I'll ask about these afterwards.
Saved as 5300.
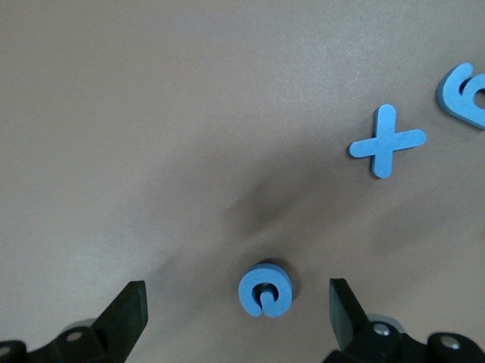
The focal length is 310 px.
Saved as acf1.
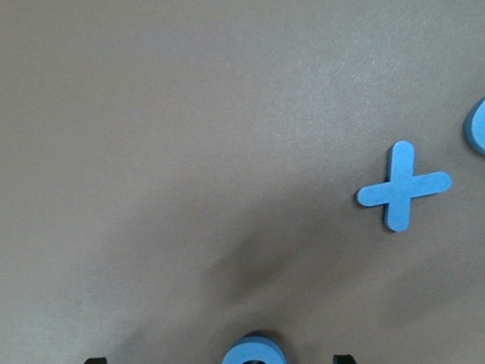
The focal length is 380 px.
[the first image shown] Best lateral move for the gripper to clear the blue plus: left.
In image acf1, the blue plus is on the right.
